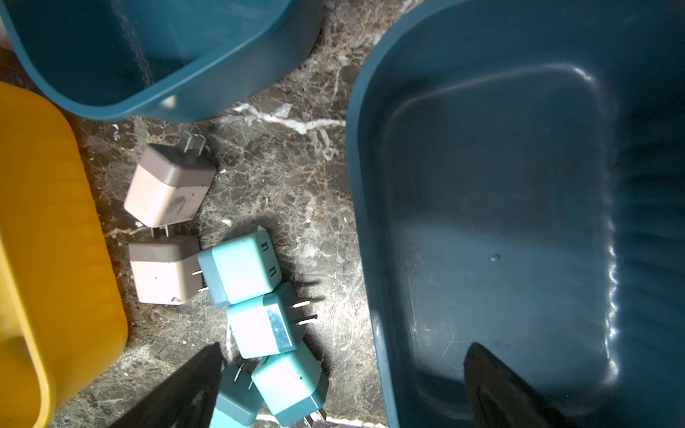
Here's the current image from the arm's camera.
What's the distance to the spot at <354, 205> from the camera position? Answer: 4.2 in
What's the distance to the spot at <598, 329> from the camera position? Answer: 6.3 in
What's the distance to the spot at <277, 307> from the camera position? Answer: 6.5 in
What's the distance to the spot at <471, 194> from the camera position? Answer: 6.3 in
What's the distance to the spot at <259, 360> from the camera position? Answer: 7.9 in
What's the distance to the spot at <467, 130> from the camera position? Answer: 6.1 in
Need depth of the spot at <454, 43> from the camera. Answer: 4.6 in
